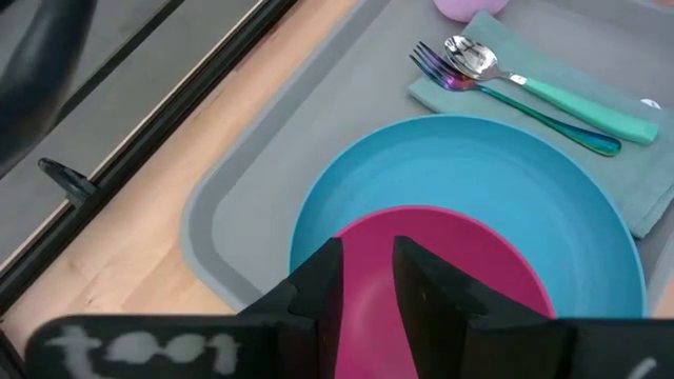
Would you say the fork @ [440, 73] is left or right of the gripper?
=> right
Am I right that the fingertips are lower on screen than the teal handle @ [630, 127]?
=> yes
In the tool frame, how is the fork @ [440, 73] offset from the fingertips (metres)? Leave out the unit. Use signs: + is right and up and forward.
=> 0.091, 0.052, 0.267
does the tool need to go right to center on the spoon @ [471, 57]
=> yes
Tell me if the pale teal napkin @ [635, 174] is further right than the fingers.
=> yes
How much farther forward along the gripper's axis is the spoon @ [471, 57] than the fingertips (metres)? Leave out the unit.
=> 0.272
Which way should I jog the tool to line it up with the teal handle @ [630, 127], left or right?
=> right
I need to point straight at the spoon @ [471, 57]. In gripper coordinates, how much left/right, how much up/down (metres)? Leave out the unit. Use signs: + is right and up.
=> 0.122, 0.067
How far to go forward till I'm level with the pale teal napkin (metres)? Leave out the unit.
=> 0.174
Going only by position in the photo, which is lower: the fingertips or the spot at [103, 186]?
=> the fingertips
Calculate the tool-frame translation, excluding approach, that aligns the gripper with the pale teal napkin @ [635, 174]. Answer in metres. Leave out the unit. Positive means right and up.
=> 0.236, -0.026
